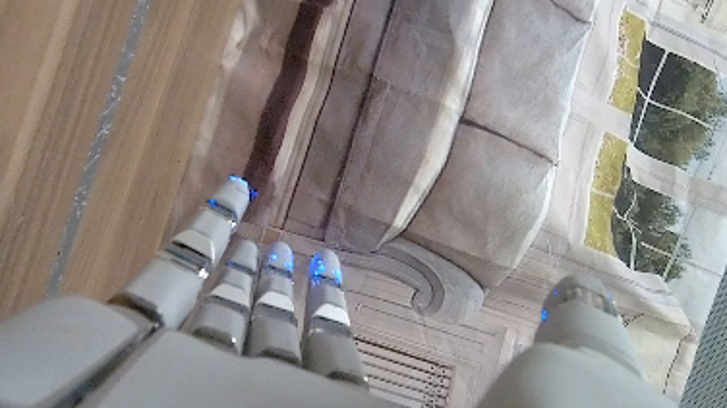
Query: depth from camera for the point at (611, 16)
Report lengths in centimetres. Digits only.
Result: 66.8
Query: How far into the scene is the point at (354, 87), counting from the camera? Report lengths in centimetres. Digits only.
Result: 54.9
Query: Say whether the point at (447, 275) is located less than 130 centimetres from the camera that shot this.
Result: yes
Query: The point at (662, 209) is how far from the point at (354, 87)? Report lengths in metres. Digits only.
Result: 0.519
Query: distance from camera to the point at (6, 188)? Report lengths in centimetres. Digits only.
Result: 20.1
